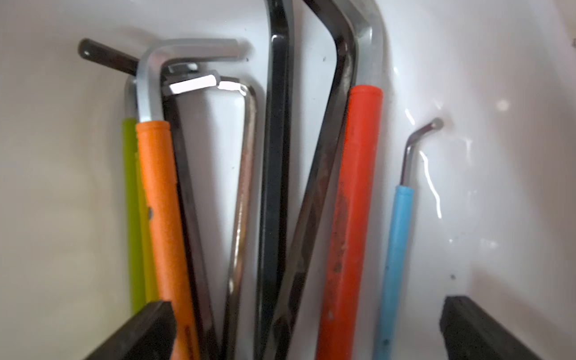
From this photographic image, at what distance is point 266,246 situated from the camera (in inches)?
4.92

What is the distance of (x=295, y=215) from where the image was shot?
0.132m

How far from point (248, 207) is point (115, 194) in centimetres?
5.8

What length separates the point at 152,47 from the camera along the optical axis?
12.2cm

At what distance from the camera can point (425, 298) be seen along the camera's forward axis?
0.416 ft

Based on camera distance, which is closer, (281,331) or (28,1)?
(28,1)

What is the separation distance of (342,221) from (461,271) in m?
0.056

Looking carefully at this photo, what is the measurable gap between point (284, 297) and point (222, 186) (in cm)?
5.1

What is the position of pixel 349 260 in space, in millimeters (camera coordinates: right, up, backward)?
(24, -28, -117)

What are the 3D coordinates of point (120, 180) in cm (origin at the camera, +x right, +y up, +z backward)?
(-7.3, 0.0, -13.5)

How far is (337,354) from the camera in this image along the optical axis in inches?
4.54

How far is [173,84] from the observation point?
0.128m

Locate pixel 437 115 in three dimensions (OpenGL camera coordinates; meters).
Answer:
(0.067, 0.027, -0.128)

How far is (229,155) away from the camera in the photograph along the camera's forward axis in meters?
0.135

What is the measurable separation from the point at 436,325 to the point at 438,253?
0.089ft

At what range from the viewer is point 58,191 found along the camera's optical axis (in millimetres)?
127

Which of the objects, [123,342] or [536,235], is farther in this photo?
[536,235]

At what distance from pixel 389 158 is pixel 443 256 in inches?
1.75

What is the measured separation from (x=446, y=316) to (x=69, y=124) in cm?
15.4

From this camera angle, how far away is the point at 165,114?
0.416ft

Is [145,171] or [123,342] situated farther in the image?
[145,171]
